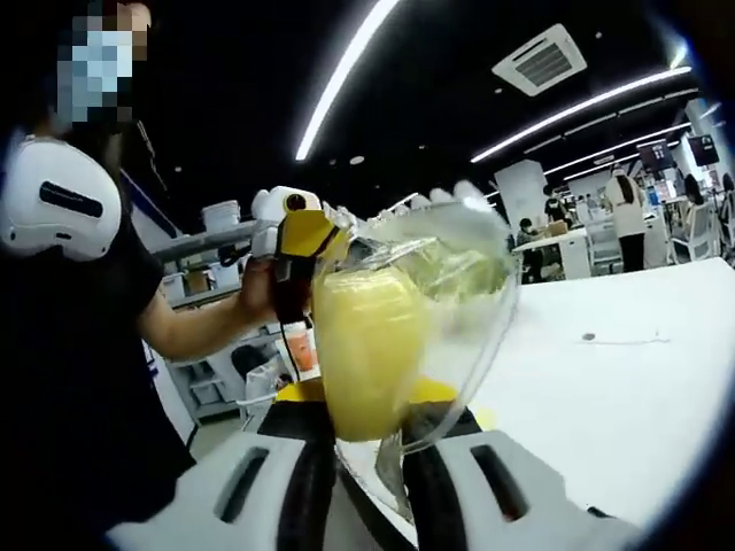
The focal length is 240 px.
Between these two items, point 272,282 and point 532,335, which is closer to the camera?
point 272,282

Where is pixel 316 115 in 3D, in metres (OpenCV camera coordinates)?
(-0.504, -1.482, 1.921)

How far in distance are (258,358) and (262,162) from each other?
9.009 ft

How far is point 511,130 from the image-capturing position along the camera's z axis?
3248 millimetres

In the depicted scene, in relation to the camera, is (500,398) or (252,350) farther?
(252,350)

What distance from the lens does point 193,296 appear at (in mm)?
1786

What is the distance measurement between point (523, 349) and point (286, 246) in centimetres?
64.0

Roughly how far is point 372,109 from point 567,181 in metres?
6.232

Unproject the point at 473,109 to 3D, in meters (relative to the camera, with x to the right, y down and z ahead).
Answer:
(1.494, -2.318, 2.669)

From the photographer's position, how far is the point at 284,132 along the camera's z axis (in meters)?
2.472

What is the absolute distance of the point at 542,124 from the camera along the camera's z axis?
8.557 ft

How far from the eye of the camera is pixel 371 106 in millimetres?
2419

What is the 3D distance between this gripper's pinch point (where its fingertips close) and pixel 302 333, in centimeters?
82.7

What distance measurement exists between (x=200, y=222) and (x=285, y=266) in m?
4.776

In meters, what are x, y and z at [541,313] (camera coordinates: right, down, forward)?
(0.603, 0.150, 0.685)

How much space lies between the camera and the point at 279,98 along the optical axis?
1.863 metres

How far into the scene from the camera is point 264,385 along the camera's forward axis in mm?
1123

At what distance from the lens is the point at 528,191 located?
186.81 inches

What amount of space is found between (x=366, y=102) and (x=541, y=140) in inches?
160.70

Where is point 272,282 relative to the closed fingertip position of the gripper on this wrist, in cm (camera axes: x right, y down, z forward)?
(-11.5, -4.3, 11.8)

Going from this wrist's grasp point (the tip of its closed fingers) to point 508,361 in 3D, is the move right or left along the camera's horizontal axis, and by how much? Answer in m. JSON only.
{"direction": "right", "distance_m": 0.341}

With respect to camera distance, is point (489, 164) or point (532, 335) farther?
point (489, 164)

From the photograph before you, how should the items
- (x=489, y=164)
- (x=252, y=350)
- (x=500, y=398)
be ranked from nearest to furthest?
(x=500, y=398)
(x=252, y=350)
(x=489, y=164)

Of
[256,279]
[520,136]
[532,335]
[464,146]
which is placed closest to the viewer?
[256,279]

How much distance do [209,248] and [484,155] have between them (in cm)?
476.8

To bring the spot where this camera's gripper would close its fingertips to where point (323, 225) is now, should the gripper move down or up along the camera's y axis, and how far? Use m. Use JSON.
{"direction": "up", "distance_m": 0.080}

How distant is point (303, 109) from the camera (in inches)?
85.73
